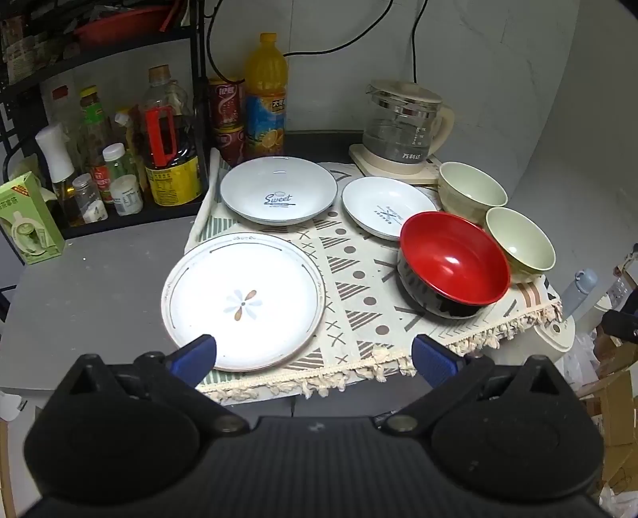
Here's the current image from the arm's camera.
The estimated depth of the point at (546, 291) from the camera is 44.6 cm.
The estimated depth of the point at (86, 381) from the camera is 6.6 cm.
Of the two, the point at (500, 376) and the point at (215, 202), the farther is the point at (215, 202).
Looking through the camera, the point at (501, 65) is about 59.3 cm away.
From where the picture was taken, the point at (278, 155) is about 59.2 cm away.
